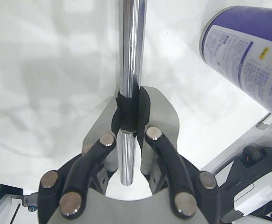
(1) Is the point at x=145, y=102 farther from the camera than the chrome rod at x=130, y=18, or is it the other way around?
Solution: The point at x=145, y=102, I'd say.
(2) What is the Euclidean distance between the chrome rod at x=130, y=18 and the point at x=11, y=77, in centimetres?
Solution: Roughly 10.2 cm.
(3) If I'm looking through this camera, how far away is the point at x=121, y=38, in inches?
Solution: Approximately 3.7 in.
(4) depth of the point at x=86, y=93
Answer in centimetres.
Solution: It's 12.8 cm away.
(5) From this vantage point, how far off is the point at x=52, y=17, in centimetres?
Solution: Somewhere near 9.0 cm.
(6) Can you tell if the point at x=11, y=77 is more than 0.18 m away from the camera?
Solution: No.
